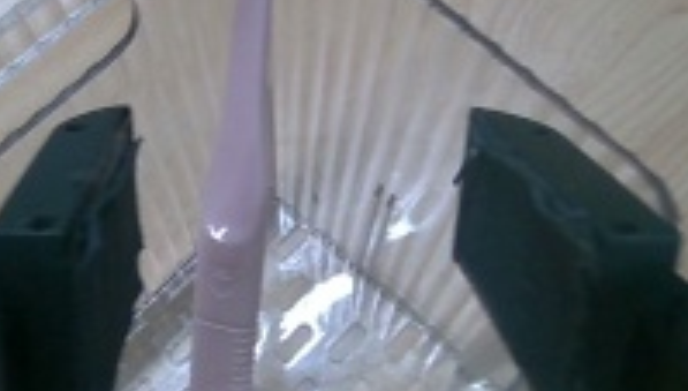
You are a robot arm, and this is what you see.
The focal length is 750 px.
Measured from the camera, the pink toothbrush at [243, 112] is 132 mm away.
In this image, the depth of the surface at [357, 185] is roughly 179 mm.
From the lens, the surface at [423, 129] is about 143 mm away.
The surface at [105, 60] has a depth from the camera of 129 mm.
